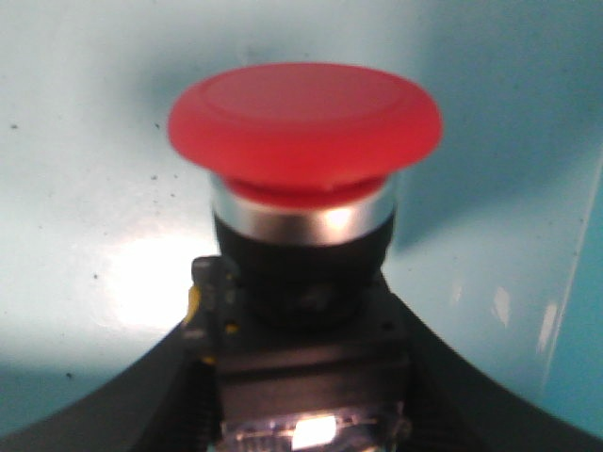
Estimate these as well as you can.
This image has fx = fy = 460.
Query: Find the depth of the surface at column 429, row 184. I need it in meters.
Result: 0.147 m
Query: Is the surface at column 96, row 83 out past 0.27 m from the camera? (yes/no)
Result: no
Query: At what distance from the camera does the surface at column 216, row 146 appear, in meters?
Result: 0.074 m
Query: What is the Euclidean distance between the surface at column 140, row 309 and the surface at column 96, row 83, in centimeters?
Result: 7.3 cm
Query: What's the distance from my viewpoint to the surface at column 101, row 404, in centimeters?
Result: 6.8 cm
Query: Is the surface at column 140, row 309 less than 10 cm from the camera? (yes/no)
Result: no
